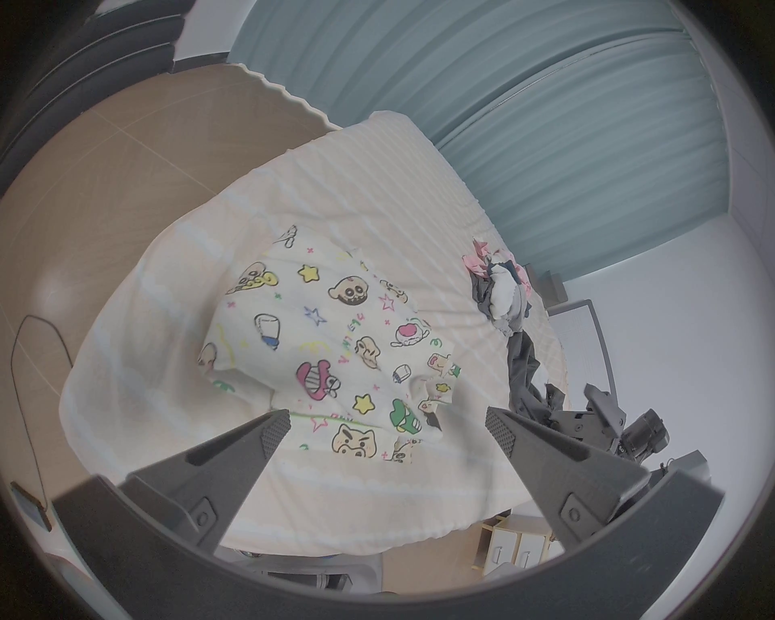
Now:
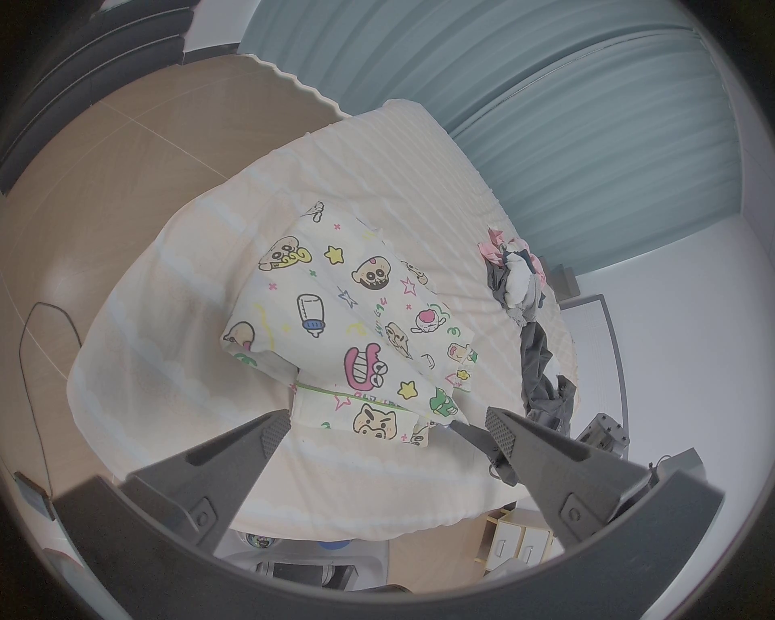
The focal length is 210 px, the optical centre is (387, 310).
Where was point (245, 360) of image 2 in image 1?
[223, 387]
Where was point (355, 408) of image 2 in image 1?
[332, 429]
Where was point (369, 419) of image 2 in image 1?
[348, 439]
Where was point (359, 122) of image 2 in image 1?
[341, 137]
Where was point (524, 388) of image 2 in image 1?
[512, 399]
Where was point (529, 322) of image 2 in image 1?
[516, 332]
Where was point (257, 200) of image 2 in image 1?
[235, 224]
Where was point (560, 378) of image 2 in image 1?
[548, 386]
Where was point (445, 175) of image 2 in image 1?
[429, 188]
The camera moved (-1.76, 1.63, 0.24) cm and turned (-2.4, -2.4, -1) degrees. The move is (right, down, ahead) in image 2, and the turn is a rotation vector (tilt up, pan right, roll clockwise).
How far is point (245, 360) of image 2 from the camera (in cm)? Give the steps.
Same point in image 1: (223, 387)
Lens distortion: too large to triangulate
Depth by eye ≈ 16.0 cm
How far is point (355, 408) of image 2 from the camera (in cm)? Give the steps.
Same point in image 1: (332, 429)
Lens distortion: too large to triangulate
Depth by eye ≈ 21.4 cm
